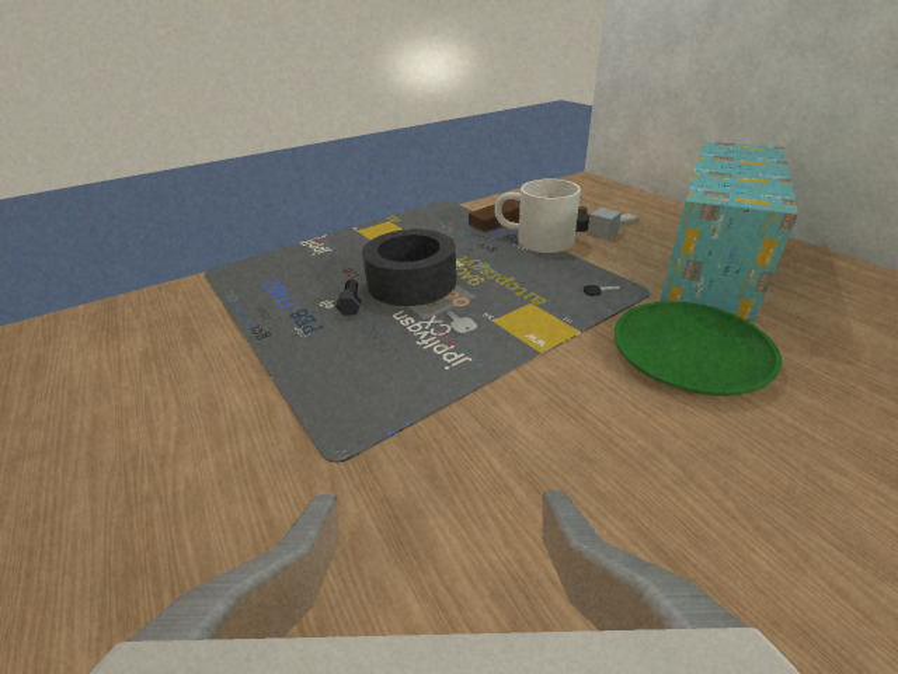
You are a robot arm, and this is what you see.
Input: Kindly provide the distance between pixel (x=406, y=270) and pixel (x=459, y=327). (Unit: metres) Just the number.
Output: 0.089
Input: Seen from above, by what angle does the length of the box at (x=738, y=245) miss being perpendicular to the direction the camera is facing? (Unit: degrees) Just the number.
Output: 63
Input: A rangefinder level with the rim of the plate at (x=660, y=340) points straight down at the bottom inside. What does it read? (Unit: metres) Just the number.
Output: 0.011
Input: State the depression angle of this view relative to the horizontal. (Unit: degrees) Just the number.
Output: 36
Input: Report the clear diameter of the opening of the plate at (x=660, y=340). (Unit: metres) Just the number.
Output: 0.138
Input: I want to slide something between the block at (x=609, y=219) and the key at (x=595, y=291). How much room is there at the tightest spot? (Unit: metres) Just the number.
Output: 0.141
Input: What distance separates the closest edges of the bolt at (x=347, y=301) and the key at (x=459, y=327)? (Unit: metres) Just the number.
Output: 0.098
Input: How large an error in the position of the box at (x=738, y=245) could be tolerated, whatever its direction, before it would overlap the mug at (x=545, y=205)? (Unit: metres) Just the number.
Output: 0.129
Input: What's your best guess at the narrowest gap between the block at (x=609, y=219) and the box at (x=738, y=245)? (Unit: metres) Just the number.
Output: 0.081
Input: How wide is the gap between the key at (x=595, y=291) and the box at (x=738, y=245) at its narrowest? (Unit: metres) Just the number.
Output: 0.046
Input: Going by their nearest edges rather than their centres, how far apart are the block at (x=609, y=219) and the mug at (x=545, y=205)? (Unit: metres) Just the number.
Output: 0.026
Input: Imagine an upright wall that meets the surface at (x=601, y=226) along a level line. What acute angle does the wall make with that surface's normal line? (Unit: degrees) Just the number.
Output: 90
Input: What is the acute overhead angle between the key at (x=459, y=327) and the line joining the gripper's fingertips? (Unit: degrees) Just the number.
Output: 63
